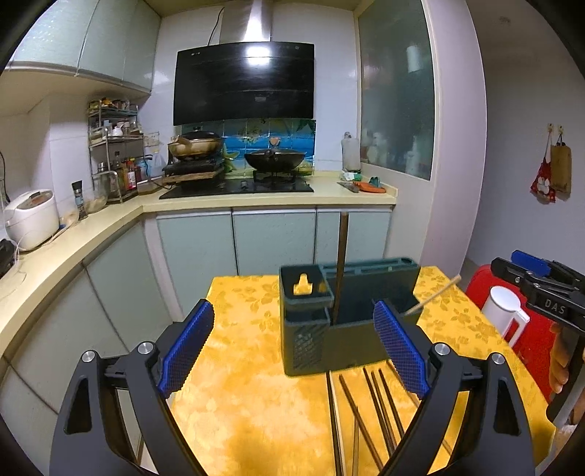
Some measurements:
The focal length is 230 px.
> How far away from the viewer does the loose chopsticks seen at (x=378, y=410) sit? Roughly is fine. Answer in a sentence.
Relative to the camera, the loose chopsticks seen at (x=378, y=410) sits at a depth of 10 inches.
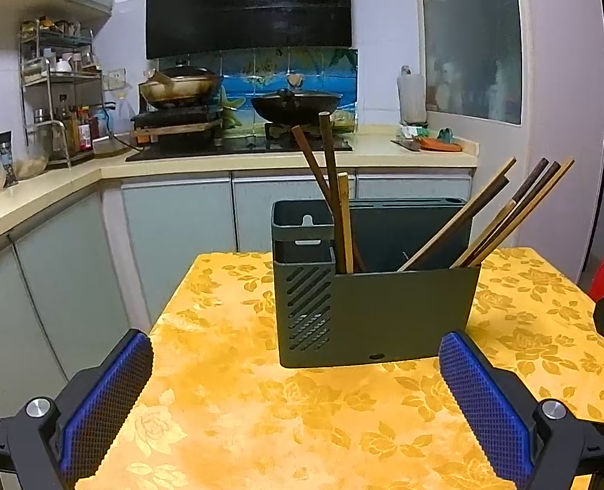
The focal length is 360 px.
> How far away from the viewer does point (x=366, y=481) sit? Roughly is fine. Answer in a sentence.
Relative to the camera, point (x=366, y=481) sits at a depth of 9 inches.
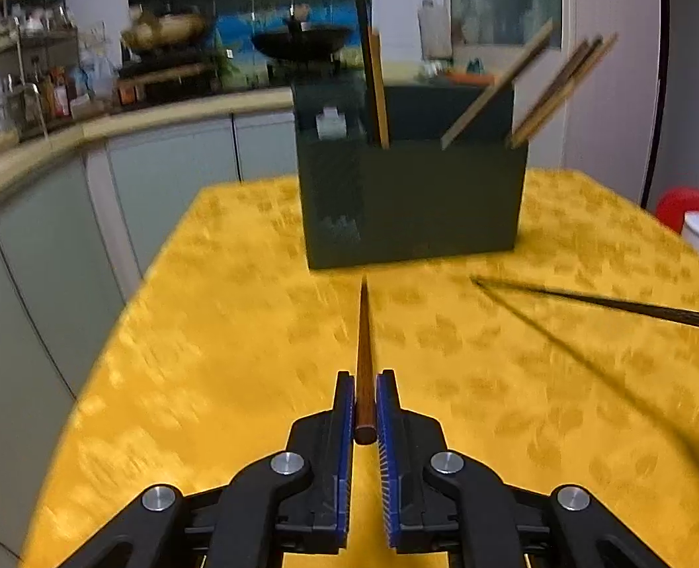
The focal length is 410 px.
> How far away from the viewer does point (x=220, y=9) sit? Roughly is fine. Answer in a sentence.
Relative to the camera, point (x=220, y=9) sits at a depth of 48 inches.
